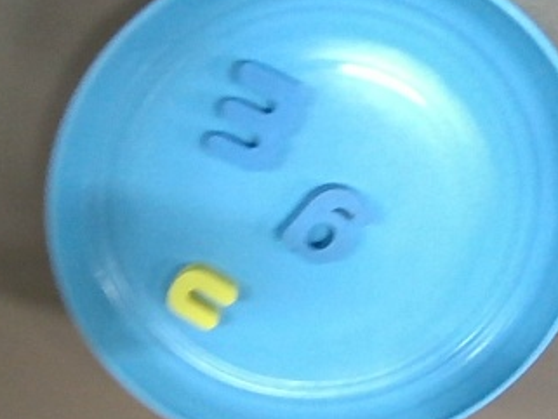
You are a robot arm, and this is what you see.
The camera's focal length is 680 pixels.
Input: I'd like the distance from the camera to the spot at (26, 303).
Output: It's about 27.8 centimetres away.
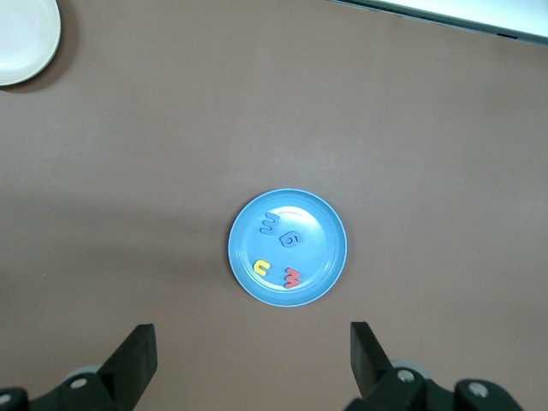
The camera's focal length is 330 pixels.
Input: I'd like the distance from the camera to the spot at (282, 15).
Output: It's about 55.5 centimetres away.
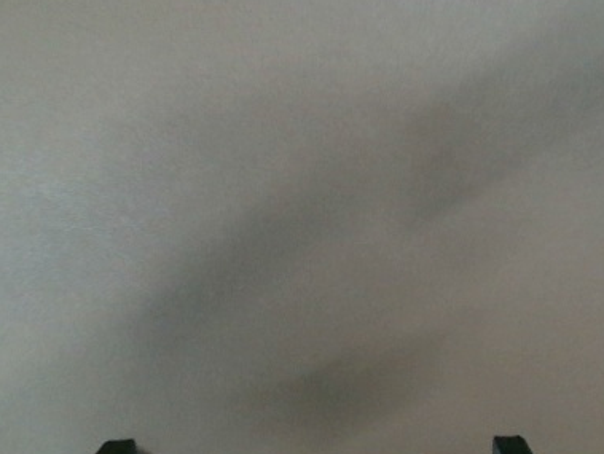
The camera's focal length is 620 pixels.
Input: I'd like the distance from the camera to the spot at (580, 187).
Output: It's about 24.1 centimetres away.
